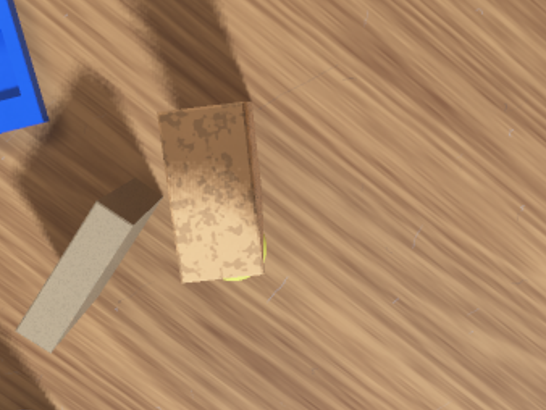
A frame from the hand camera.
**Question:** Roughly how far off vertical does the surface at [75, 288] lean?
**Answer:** 90 degrees

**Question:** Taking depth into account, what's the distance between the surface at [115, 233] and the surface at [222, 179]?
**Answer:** 10.8 cm

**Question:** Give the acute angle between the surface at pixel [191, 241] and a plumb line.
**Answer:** 90 degrees

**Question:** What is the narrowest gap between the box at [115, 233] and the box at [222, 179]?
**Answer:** 3.1 cm

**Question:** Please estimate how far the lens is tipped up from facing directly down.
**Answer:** 8 degrees

